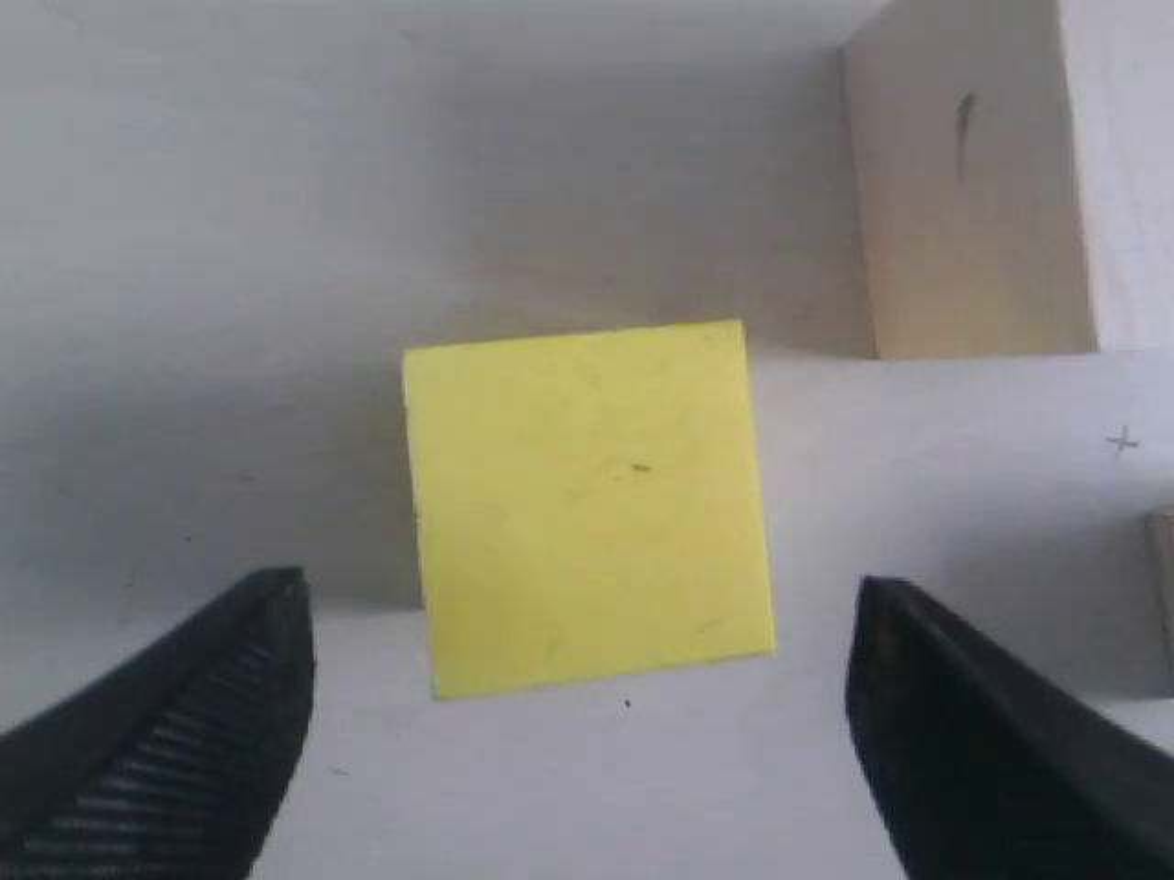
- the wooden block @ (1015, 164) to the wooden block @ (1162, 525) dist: 123 mm
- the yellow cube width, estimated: 58 mm
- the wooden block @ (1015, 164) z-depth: 161 mm
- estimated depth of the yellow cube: 153 mm
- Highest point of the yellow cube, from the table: 63 mm
